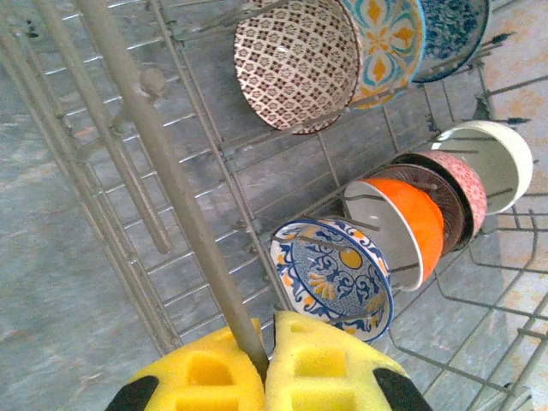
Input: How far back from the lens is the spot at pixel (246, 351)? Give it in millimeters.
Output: Somewhere near 71mm.
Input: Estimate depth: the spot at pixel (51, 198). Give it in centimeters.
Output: 25.6cm or so.
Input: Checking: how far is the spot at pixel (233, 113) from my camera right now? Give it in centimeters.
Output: I'd estimate 33.7cm.
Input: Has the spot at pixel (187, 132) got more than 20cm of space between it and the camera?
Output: yes
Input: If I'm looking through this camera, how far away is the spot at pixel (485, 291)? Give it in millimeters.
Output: About 569mm.
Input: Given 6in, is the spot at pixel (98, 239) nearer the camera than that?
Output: no
